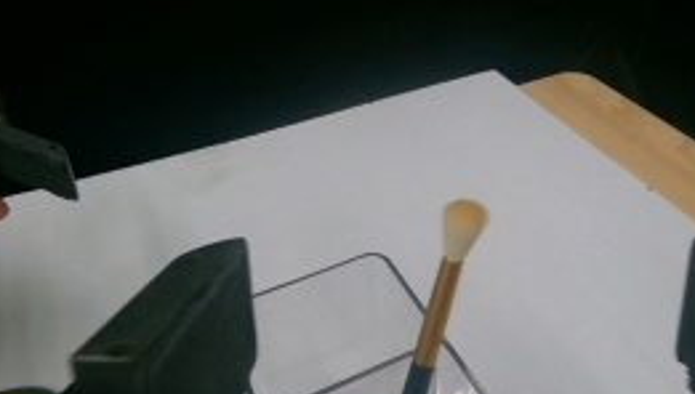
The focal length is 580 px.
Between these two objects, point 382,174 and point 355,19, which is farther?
point 355,19

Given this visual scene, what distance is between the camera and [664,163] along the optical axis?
16.79 inches

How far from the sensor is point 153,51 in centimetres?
97.3

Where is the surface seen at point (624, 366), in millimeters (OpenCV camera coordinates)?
(139, 85, 272)

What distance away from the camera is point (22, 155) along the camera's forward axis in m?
0.265

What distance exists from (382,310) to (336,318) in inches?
0.67

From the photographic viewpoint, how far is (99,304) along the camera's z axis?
13.33 inches

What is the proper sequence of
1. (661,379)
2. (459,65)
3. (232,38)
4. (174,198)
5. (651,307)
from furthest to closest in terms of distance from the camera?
(459,65)
(232,38)
(174,198)
(651,307)
(661,379)

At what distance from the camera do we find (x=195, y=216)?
394 mm

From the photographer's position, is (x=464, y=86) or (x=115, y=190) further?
(x=464, y=86)

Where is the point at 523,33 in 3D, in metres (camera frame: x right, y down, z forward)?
(0.393, -0.364, 1.272)

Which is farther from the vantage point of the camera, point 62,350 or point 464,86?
point 464,86

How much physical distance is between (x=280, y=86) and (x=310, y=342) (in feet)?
3.043

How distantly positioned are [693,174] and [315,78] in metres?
0.796

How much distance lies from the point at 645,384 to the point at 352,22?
3.073ft

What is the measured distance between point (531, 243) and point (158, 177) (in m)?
0.266

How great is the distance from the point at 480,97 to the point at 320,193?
176 millimetres

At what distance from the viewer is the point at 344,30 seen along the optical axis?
109.4cm

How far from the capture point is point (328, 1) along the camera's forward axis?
1.055 m

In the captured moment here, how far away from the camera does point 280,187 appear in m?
0.411

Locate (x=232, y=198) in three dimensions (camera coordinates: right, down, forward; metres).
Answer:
(-0.076, 0.001, 0.406)

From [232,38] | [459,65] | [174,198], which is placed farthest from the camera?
[459,65]

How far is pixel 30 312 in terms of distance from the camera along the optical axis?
13.31 inches
